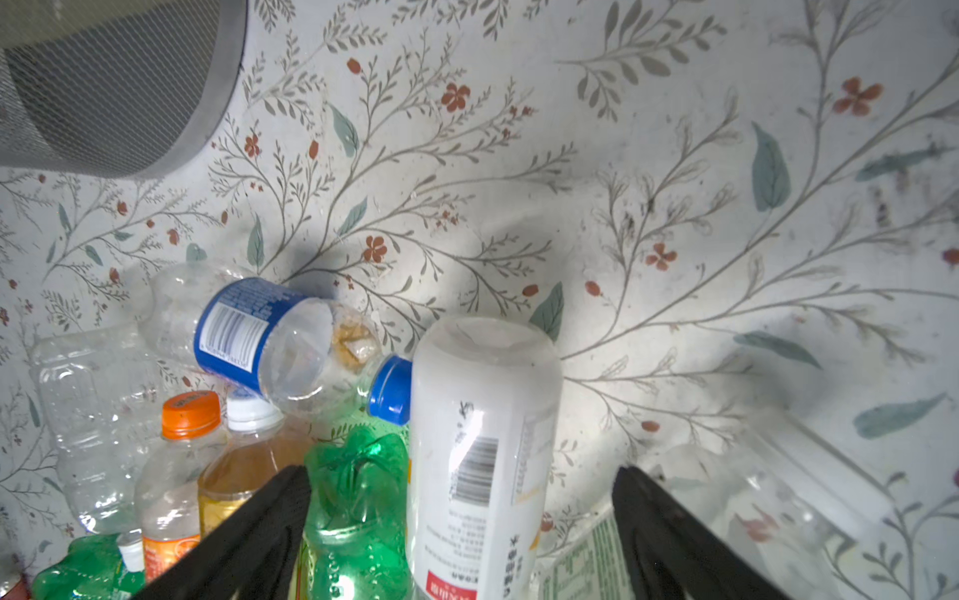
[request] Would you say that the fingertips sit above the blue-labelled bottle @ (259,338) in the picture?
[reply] Nope.
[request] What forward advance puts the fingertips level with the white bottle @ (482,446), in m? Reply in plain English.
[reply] Looking down the gripper's axis, the fingertips are behind the white bottle @ (482,446) by 0.026 m.
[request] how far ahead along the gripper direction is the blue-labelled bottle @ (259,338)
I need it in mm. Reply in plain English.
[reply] Depth-wise, along the approach, the blue-labelled bottle @ (259,338) lies in front of the fingers by 76 mm.
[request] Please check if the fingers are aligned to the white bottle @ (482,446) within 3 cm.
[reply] Yep
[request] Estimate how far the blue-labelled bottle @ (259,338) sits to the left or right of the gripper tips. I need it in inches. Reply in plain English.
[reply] Laterally, the blue-labelled bottle @ (259,338) lies away from the gripper tips by 4.0 in left.
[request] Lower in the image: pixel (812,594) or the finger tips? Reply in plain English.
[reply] In the image, pixel (812,594) appears lower than the finger tips.
